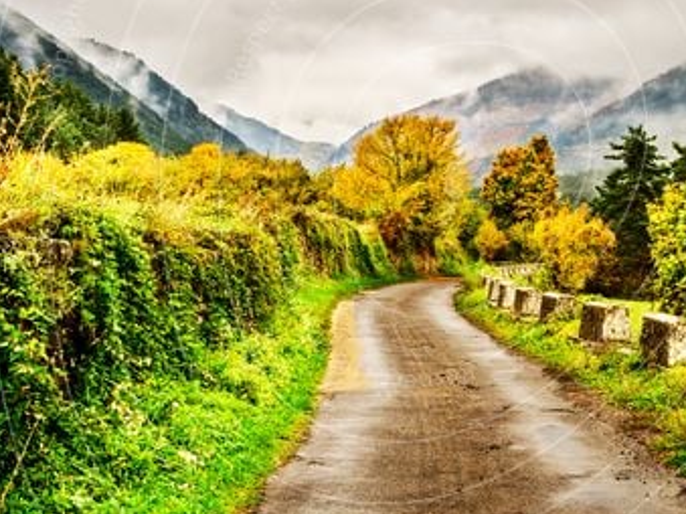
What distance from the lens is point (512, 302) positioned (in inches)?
1118

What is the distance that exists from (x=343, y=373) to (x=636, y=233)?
38379 millimetres

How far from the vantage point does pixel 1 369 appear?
713 centimetres

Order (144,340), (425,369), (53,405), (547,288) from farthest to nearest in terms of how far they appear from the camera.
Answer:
1. (547,288)
2. (425,369)
3. (144,340)
4. (53,405)

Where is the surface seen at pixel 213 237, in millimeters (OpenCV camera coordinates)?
(-2200, -348, 15298)

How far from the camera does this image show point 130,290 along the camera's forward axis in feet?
32.7

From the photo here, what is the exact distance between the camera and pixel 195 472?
8.59 meters

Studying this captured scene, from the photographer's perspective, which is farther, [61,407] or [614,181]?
[614,181]

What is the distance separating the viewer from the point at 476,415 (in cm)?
1205

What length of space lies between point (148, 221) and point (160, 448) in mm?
3875

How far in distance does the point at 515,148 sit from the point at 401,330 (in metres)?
43.8

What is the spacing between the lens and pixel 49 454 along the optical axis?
7325mm

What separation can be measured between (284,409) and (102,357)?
13.2 feet

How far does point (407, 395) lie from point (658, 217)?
575 cm

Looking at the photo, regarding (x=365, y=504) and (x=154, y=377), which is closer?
(x=365, y=504)

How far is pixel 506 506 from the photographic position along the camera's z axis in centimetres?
753

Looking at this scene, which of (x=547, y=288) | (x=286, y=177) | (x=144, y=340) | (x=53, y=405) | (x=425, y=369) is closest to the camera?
(x=53, y=405)

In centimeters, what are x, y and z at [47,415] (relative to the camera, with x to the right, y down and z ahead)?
(-240, 131, 748)

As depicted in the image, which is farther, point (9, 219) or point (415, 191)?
point (415, 191)

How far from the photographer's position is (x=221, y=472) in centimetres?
886

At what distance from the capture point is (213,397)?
11114 mm

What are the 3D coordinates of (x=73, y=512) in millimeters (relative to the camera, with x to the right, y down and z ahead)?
(-2047, 1982, 7023)

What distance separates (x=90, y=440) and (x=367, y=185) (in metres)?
54.7
